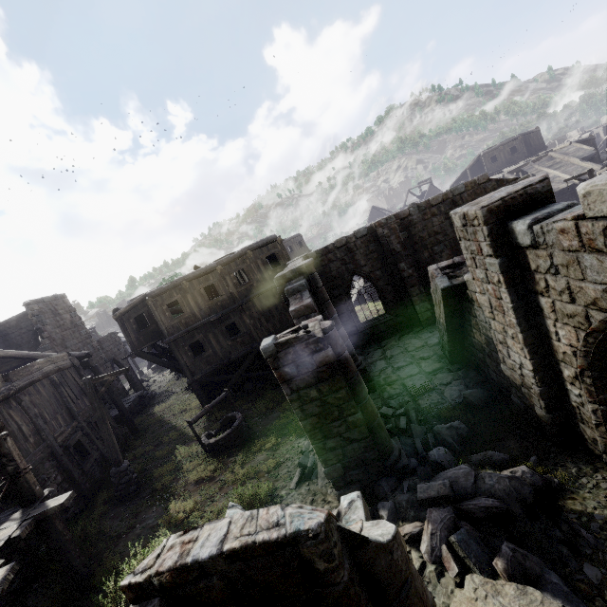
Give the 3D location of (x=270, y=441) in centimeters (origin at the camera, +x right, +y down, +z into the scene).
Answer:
(-133, 562, 1235)

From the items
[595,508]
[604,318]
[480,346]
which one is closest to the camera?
[604,318]

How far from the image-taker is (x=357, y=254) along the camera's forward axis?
52.7 feet

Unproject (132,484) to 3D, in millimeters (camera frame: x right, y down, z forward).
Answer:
(-6447, 6804, 11430)

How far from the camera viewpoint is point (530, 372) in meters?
6.44

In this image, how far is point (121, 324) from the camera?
757 inches

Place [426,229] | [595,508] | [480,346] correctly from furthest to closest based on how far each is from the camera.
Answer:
[426,229] > [480,346] > [595,508]

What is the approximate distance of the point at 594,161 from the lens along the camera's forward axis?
3097 centimetres

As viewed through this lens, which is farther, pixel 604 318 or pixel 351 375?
pixel 351 375

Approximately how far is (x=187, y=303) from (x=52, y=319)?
12303 millimetres

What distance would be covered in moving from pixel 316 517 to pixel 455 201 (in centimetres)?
1676

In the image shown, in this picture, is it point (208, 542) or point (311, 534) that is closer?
point (311, 534)

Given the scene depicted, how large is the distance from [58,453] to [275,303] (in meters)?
12.9

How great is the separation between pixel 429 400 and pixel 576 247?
7544 mm

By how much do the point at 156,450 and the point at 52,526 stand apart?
849 centimetres

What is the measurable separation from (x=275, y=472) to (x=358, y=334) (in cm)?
901

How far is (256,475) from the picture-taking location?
1017 centimetres

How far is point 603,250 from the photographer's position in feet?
13.0

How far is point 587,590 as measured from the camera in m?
4.14

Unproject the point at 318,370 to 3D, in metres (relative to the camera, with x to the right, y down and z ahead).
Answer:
(0.31, 1.43, 6.49)

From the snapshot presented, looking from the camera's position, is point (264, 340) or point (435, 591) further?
point (264, 340)

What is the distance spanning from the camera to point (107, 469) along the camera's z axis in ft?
45.2

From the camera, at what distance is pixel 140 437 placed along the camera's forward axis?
17.8 metres
